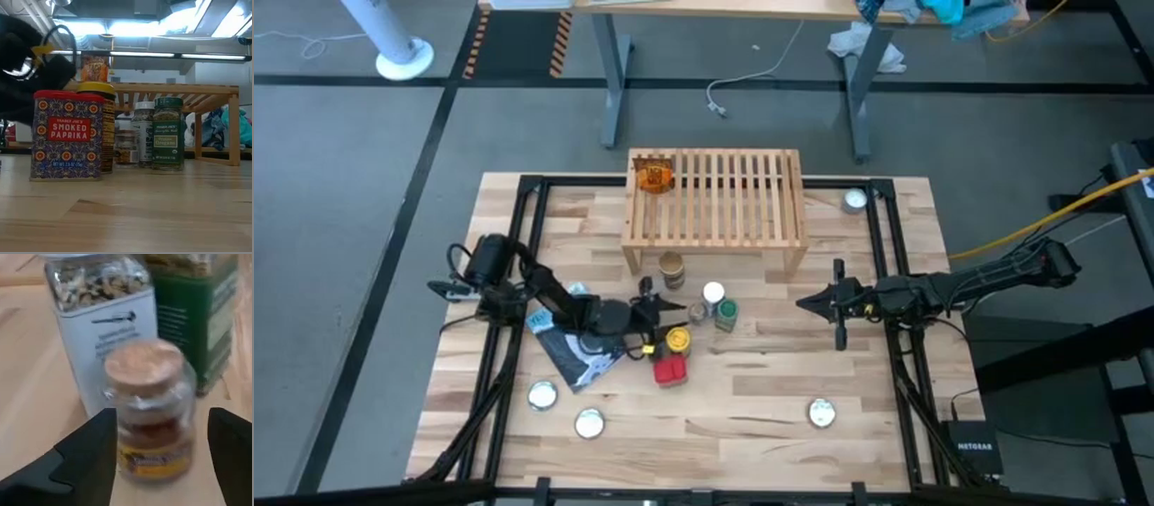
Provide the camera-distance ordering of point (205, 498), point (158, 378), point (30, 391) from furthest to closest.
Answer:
point (30, 391) > point (205, 498) > point (158, 378)

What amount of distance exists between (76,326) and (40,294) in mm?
278

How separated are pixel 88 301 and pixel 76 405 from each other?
0.100 metres

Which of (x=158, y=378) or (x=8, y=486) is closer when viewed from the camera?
(x=8, y=486)

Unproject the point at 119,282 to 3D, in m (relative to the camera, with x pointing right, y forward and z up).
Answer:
(-0.003, 0.134, 0.042)

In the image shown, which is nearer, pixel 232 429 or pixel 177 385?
pixel 232 429

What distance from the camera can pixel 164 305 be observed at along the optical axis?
16.2 centimetres

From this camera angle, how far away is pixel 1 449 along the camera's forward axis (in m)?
0.193

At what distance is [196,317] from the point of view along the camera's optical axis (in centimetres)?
16.1

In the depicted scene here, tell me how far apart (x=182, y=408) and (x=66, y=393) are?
122 mm

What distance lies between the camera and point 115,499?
0.160 metres

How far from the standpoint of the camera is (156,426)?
0.129 metres

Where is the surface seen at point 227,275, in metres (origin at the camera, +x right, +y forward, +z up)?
(0.052, 0.162, 0.054)

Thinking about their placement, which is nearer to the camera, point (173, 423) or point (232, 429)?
point (232, 429)

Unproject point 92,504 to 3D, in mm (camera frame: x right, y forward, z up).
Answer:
(-7, 70, -27)

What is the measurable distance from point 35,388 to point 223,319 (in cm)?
14.3

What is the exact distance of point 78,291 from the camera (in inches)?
5.23

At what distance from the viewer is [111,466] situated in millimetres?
92

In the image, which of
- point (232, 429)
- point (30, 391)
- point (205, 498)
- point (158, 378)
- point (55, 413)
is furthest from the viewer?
point (30, 391)

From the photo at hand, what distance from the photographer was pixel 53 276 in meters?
0.134

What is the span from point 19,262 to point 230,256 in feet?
1.345

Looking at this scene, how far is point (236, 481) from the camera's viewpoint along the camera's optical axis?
0.079 metres
